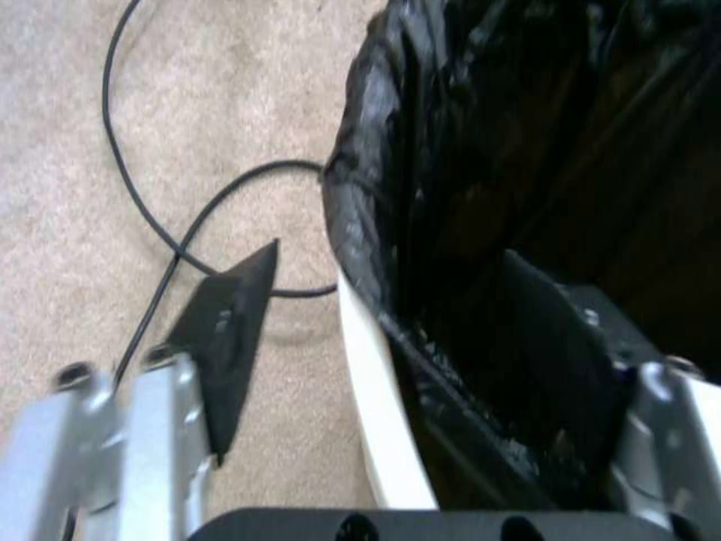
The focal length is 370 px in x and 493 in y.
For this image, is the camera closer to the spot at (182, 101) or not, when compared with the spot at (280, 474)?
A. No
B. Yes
A
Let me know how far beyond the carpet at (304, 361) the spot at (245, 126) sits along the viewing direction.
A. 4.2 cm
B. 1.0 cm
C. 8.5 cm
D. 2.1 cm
C
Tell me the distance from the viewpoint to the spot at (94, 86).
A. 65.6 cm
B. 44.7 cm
B
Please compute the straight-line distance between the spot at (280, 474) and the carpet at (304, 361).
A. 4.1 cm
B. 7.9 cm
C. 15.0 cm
B
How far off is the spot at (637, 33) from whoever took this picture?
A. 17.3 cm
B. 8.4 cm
A
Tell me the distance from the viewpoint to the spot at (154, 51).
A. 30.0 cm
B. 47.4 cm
B
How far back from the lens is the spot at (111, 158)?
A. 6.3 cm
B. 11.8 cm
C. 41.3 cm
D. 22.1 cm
C
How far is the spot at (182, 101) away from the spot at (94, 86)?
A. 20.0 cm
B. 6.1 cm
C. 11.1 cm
C
